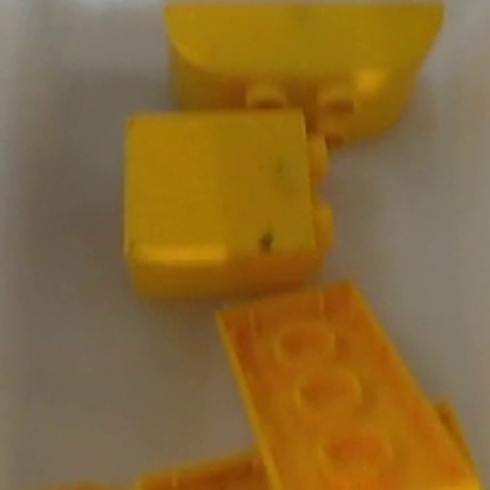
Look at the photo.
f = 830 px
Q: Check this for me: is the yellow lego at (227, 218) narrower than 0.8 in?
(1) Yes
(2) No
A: (2) No
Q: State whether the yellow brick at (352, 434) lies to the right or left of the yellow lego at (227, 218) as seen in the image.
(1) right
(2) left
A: (1) right
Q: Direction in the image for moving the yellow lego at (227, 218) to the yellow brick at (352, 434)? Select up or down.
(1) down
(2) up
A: (1) down
